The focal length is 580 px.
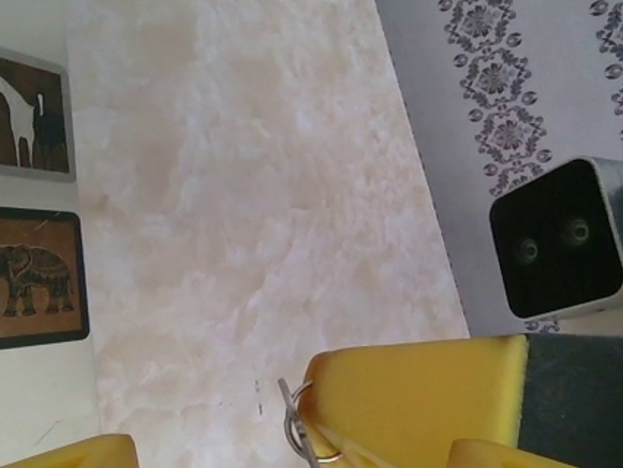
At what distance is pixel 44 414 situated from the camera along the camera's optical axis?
0.16m

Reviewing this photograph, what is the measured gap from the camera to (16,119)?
16.6cm

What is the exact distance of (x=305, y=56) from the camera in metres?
0.46

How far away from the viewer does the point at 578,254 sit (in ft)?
0.54

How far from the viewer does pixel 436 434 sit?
3.98 inches

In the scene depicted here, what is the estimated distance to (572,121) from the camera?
576 mm

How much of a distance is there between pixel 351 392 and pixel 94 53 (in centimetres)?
25.4

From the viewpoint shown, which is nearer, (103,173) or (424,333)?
(103,173)

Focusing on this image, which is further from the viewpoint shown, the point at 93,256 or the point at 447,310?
the point at 447,310

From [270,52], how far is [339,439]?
14.11 inches

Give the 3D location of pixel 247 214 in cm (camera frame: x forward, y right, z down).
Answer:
(36.8, -4.1, -1.2)

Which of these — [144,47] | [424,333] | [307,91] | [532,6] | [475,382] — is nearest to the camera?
[475,382]

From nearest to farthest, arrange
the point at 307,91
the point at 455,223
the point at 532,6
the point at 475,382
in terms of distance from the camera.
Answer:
the point at 475,382, the point at 307,91, the point at 532,6, the point at 455,223

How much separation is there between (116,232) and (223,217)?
0.08 m

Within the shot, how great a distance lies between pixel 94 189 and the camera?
28.0 centimetres

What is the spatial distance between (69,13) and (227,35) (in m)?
0.12

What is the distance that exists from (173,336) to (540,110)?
45.2cm

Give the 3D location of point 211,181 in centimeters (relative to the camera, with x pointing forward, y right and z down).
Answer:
(34.8, -6.0, -3.2)

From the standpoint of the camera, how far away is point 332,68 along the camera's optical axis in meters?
0.49

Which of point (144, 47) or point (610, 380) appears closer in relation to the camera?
point (610, 380)

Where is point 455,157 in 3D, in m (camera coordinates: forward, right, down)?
(0.642, 0.157, -0.083)

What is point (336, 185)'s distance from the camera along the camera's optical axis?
0.46 meters

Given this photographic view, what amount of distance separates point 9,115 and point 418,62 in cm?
53.5
